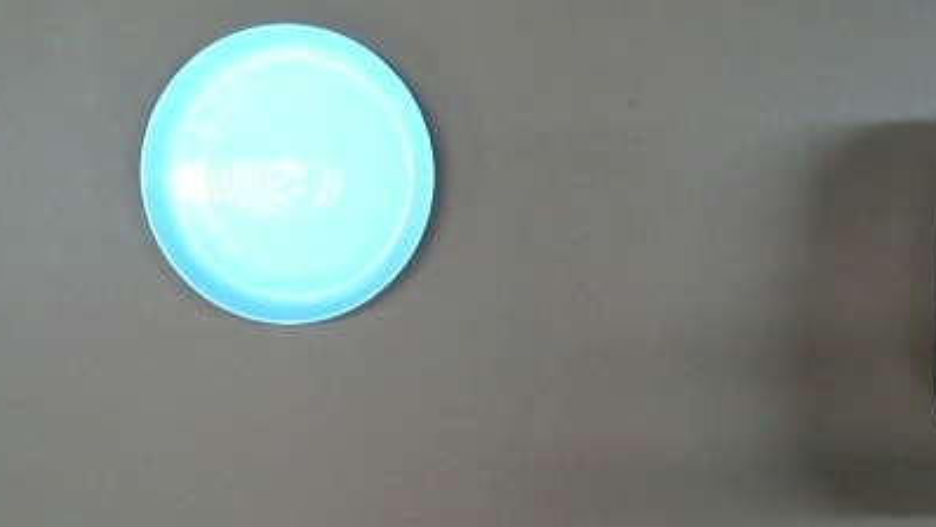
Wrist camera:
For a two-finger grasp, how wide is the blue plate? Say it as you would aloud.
Nineteen centimetres
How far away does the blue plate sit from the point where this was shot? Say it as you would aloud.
Fifty-nine centimetres
